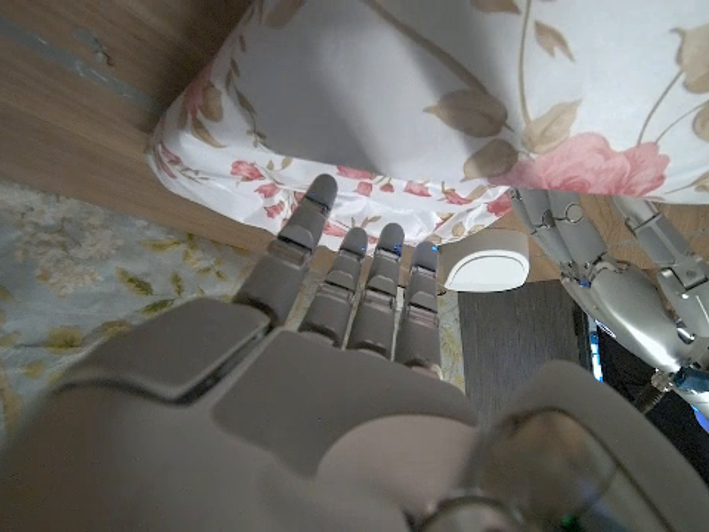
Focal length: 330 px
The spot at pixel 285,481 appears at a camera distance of 5.0 cm.
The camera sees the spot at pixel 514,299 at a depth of 194.6 cm.
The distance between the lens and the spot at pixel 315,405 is 6.1 cm.
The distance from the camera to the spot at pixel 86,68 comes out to 25.7 cm.
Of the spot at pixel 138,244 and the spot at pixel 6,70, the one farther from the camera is the spot at pixel 138,244.
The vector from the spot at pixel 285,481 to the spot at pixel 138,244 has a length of 53.3 cm.
